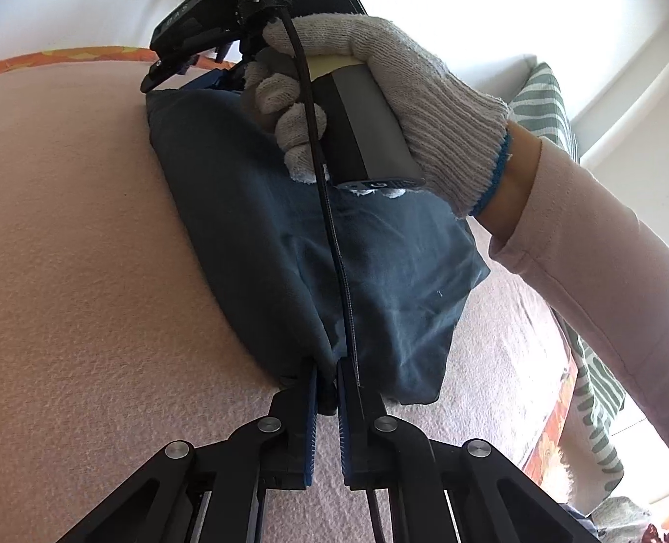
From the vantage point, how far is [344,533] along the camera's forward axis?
0.331ft

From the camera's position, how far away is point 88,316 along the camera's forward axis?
9.7cm

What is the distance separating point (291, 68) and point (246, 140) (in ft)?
0.17

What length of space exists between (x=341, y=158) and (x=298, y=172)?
20 millimetres

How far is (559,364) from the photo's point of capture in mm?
381

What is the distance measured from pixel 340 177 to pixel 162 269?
96 mm

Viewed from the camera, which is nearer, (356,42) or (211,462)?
(211,462)

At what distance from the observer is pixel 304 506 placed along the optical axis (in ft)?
0.33

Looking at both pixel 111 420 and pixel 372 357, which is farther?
pixel 372 357

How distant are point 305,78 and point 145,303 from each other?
0.420 feet

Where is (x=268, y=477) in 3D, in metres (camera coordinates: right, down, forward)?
(-0.016, 0.051, 0.060)

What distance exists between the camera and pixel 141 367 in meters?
0.10

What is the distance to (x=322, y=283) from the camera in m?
0.15

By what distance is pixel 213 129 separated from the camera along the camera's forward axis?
15.7 cm

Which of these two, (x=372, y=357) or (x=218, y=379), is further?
(x=372, y=357)

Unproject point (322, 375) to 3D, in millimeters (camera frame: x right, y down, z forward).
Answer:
(-5, 40, 111)

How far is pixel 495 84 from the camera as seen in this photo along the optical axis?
1.859 ft

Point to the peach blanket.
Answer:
[41,256]
